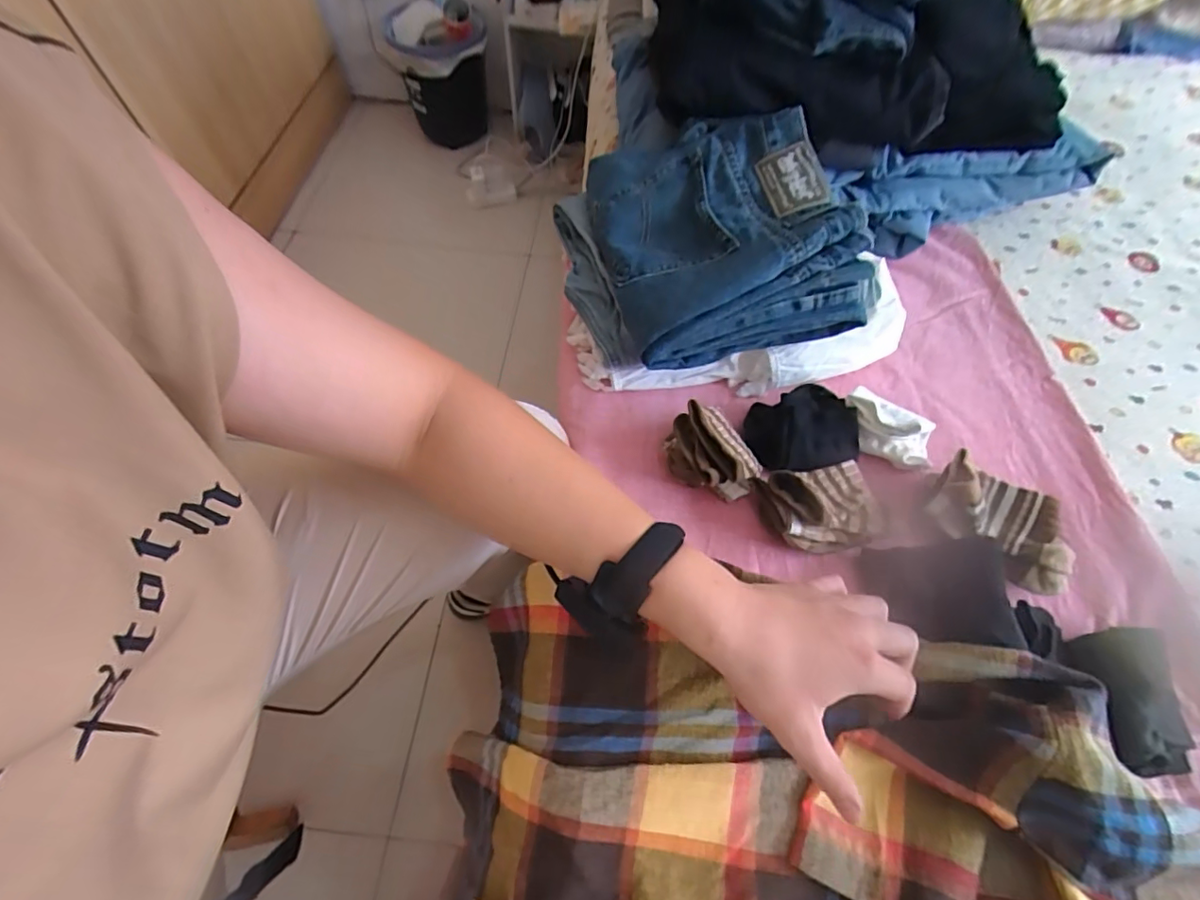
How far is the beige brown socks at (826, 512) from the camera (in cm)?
48.5
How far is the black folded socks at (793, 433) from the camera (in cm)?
53.1
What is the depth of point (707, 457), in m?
0.462
